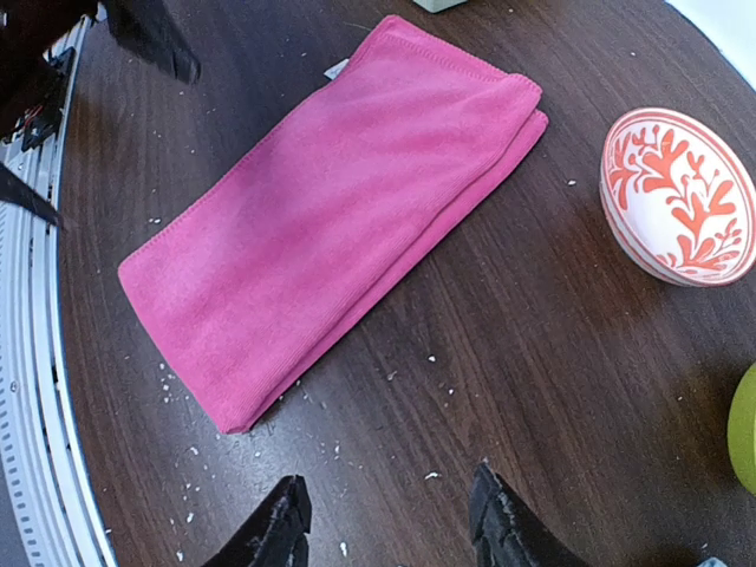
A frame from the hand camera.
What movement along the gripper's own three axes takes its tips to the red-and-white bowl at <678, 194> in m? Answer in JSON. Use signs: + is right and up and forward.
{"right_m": 0.197, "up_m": 0.054, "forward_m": 0.159}
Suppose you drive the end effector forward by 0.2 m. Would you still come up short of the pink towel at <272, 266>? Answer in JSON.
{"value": false}
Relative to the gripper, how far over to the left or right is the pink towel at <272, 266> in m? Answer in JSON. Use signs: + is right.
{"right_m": -0.071}
